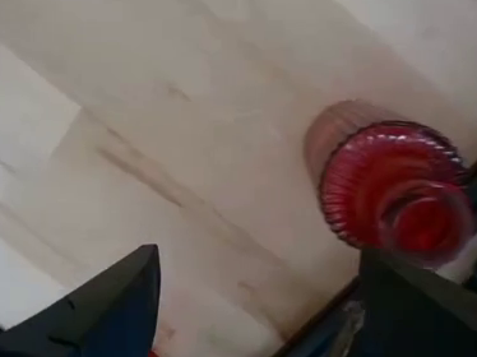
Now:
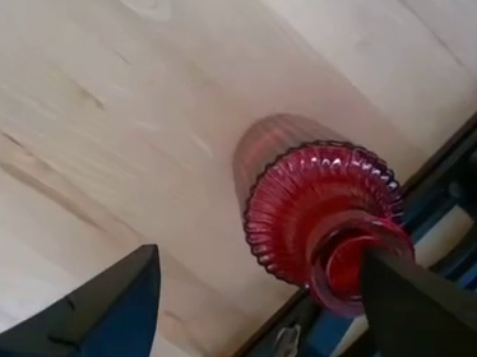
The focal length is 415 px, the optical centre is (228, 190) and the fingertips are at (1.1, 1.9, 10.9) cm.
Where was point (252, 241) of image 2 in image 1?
[327, 210]
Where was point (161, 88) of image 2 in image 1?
[240, 81]
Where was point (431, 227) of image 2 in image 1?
out of view
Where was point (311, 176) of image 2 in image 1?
[379, 152]
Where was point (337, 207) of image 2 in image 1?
[403, 176]
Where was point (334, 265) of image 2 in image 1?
[402, 224]
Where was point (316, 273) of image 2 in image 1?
[385, 233]
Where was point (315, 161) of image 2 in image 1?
[382, 138]
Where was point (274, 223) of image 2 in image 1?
[346, 194]
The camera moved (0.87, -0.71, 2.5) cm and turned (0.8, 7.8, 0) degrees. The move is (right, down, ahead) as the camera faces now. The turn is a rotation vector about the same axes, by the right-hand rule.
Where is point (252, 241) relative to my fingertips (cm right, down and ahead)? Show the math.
Match in image 1: (327, 210)
Lens distortion: small
Without the rotation = (327, 210) rotated by (-0.8, -7.8, 0) degrees = (269, 215)
Shift in y = 215 - 241 = -26 px
Pixels from centre = 215 - 190 = 25 px
Depth = (focal length × move down - pixels from centre × move ahead) / shift = (415 × (-0.71) - 25 × 2.5) / (-26) = (-294.65 - 62.5) / (-26) = -357.15 / (-26) = 13.7 cm
Right of the camera = (x - centre x) × depth / focal length = (252 - 228) × 13.7 / 415 = 0.8 cm
Down from the camera = (y - centre y) × depth / focal length = (241 - 190) × 13.7 / 415 = 1.7 cm
Offset = (right, down, depth) - fingertips = (0.8, 1.7, 13.7) - (1.1, 1.9, 10.9) = (-0.3, -0.2, 2.8) cm
Between the fingers? no
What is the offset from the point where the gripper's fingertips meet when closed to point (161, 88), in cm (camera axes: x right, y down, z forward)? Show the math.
Match in image 1: (240, 81)
Lens distortion: small
Without the rotation = (240, 81) rotated by (-0.8, -7.8, 0) degrees = (183, 87)
Shift in x = 183 - 161 = 22 px
Pixels from centre = 183 - 228 = -45 px
Depth = (focal length × move right - pixels from centre × move ahead) / shift = (415 × 0.87 - (-45) × 2.5) / 22 = (361.05 - (-112.5)) / 22 = 473.55 / 22 = 21.5 cm
Right of the camera = (x - centre x) × depth / focal length = (161 - 228) × 21.5 / 415 = -3.5 cm
Down from the camera = (y - centre y) × depth / focal length = (88 - 190) × 21.5 / 415 = -5.3 cm
Offset = (right, down, depth) - fingertips = (-3.5, -5.3, 21.5) - (1.1, 1.9, 10.9) = (-4.6, -7.2, 10.6) cm
Between the fingers? no
